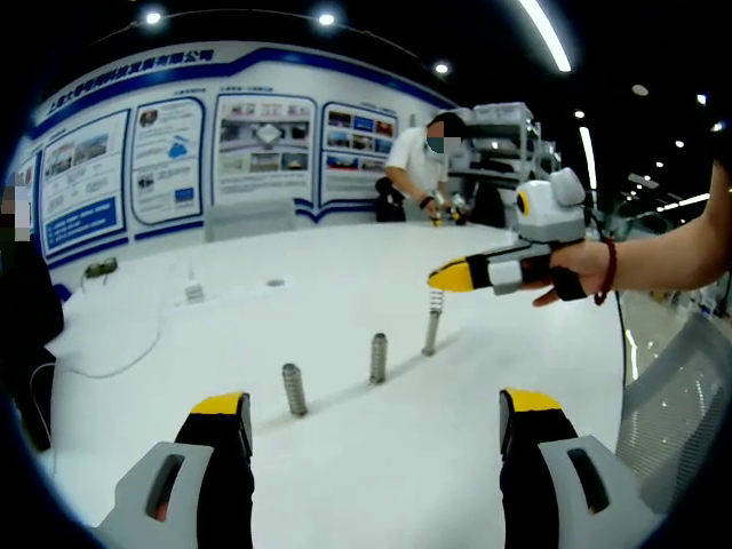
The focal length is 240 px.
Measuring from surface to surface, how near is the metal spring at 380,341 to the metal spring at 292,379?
approximately 73 mm
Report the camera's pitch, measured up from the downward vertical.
approximately 70 degrees
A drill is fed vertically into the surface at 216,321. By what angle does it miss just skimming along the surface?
approximately 90 degrees
